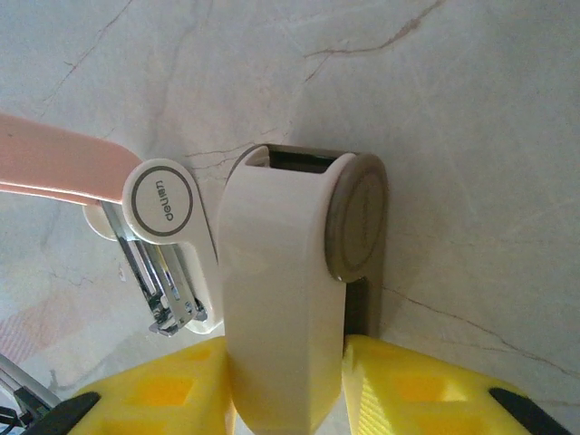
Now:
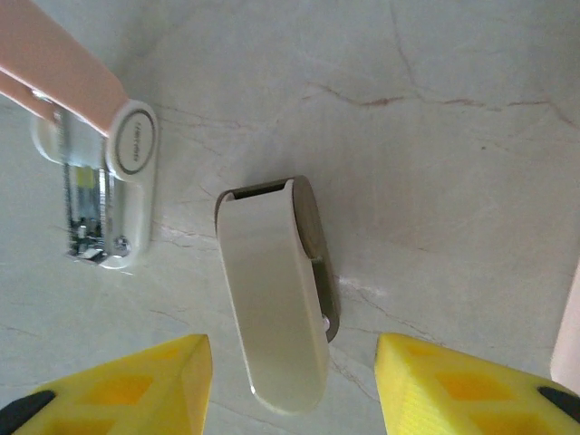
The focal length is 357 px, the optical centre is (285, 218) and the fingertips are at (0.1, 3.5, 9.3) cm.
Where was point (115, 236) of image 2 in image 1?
[185, 302]
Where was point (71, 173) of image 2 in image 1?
[132, 249]
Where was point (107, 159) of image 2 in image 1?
[130, 226]
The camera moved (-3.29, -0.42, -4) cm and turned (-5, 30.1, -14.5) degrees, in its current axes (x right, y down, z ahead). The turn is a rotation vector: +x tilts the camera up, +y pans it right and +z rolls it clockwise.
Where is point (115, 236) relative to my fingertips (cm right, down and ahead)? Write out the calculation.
Match in image 1: (185, 302)
Lens distortion: small
Corrected for the turn = (185, 302) rotated by (5, -30.1, 14.5) degrees = (-99, 228)
Disparity in x = -99 - 115 = -214 px
Pixels from centre = -99 - 285 = -384 px
Depth = (focal length · move right - pixels from centre · move ahead) / disparity = (357 · (-3.29) - (-384) · (-4)) / (-214) = (-1174.53 - 1536) / (-214) = -2710.53 / (-214) = 12.7 cm
Right of the camera = (x - centre x) · depth / focal length = (115 - 285) · 12.7 / 357 = -6.0 cm
Down from the camera = (y - centre y) · depth / focal length = (236 - 218) · 12.7 / 357 = 0.6 cm
Offset = (right, down, depth) - fingertips = (-6.0, 0.6, 12.7) - (0.1, 3.5, 9.3) = (-6.1, -2.9, 3.4) cm
Would the fingertips close on that exact spot? no
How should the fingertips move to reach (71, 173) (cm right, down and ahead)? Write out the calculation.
Match in image 1: (132, 249)
Lens distortion: small
Corrected for the turn = (132, 249) rotated by (5, -30.1, 14.5) degrees = (-192, 132)
Disparity in x = -192 - 71 = -263 px
Pixels from centre = -192 - 285 = -477 px
Depth = (focal length · move right - pixels from centre · move ahead) / disparity = (357 · (-3.29) - (-477) · (-4)) / (-263) = (-1174.53 - 1908) / (-263) = -3082.53 / (-263) = 11.7 cm
Right of the camera = (x - centre x) · depth / focal length = (71 - 285) · 11.7 / 357 = -7.0 cm
Down from the camera = (y - centre y) · depth / focal length = (173 - 218) · 11.7 / 357 = -1.5 cm
Offset = (right, down, depth) - fingertips = (-7.0, -1.5, 11.7) - (0.1, 3.5, 9.3) = (-7.1, -5.0, 2.4) cm
Would the fingertips close on that exact spot? no
